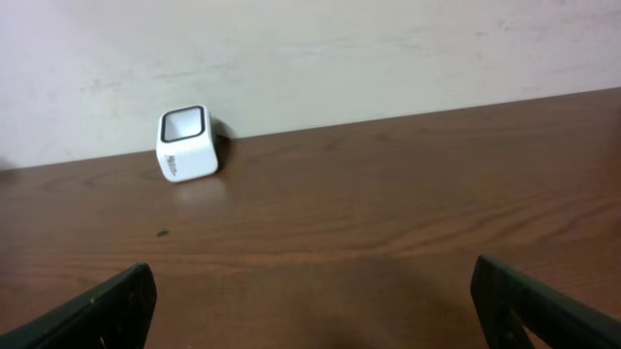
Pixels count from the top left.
the depth at the plain pale wall at (408, 48) (centimetres)? No need to be exact.
54 centimeters
how far away is the plain pale wall at (408, 48) from the surface at (83, 40)
Use centimetres. No need to be exact.
56 centimeters
What is the Euclidean distance between the surface at (53, 76) and the surface at (610, 153) (centimetres)? No need to be exact.
89 centimeters
